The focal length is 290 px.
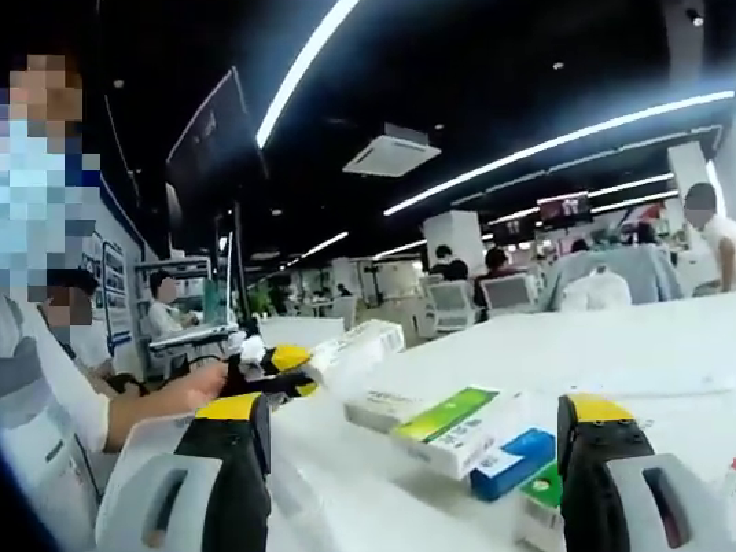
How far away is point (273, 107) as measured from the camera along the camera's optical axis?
85.21 inches

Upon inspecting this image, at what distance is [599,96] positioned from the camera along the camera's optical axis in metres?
2.14

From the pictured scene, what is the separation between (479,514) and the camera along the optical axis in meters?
0.16

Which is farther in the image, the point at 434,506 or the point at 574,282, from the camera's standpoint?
the point at 574,282

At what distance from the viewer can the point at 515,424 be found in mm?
220

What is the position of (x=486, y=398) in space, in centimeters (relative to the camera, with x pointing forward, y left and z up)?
(25.8, -11.6, -12.5)

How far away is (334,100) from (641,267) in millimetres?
2807

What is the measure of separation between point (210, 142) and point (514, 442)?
1.02 meters

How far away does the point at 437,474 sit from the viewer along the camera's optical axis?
0.23 metres

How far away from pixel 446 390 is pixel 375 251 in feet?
16.16

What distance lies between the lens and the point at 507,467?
0.573ft

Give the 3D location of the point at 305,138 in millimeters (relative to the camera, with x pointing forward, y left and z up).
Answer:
(3039, 758, 1564)

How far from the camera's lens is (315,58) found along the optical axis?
1.69 meters

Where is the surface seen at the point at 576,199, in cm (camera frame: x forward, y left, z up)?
(257.9, -229.7, 86.1)

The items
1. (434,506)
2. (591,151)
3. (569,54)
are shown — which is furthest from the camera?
(591,151)

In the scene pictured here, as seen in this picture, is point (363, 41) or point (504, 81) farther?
point (504, 81)

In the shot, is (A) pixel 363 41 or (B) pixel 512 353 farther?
(A) pixel 363 41

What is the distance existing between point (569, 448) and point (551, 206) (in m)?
3.48

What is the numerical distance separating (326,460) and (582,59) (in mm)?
3437

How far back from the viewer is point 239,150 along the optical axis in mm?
717

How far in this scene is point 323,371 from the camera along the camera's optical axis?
0.30m

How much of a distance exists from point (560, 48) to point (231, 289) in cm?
309.5

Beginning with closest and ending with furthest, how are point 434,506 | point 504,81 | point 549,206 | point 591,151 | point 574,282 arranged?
point 434,506 < point 574,282 < point 504,81 < point 549,206 < point 591,151
